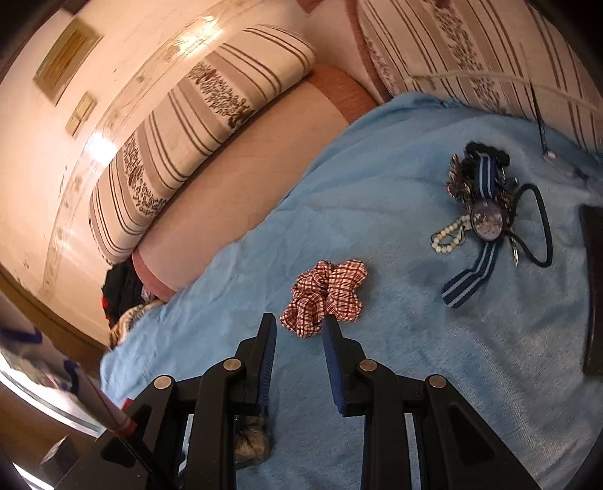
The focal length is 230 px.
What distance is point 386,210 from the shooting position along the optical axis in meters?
0.264

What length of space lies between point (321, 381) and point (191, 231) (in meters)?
0.461

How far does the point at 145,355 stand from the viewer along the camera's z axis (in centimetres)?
48.5

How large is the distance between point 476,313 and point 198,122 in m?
0.533

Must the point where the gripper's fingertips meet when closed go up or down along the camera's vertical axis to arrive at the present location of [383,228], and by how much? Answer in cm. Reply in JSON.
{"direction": "up", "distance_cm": 7.3}

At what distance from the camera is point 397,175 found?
0.928ft

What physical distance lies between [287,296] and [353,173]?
219 mm

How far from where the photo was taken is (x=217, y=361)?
0.301 m

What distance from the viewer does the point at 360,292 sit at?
8.90 inches

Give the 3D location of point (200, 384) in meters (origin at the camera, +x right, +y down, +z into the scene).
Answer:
(-0.032, 0.041, 0.063)

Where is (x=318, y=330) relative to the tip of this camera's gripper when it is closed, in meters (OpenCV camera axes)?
(0.019, 0.032, 0.088)

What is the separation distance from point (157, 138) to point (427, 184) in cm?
55.8

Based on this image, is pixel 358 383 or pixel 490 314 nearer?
pixel 358 383

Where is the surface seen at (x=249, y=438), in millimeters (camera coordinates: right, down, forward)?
(-48, 176, 175)

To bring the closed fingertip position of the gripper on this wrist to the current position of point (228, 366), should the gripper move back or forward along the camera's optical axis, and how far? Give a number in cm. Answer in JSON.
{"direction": "back", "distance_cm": 5.6}

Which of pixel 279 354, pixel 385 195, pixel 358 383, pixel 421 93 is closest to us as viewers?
pixel 358 383

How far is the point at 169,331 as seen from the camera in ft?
1.516

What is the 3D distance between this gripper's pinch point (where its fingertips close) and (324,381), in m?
0.107

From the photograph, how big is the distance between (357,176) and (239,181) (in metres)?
0.265

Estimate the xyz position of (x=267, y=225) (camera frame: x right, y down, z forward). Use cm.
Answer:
(-5.9, -6.7, 44.6)

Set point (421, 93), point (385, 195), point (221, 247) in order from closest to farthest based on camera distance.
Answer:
1. point (385, 195)
2. point (421, 93)
3. point (221, 247)

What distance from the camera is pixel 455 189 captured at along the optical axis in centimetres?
19.3

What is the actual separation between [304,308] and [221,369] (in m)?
0.149

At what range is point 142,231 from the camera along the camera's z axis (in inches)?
19.22

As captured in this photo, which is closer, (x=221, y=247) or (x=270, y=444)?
(x=270, y=444)

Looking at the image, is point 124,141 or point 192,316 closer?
point 192,316

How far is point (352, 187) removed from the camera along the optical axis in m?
0.329
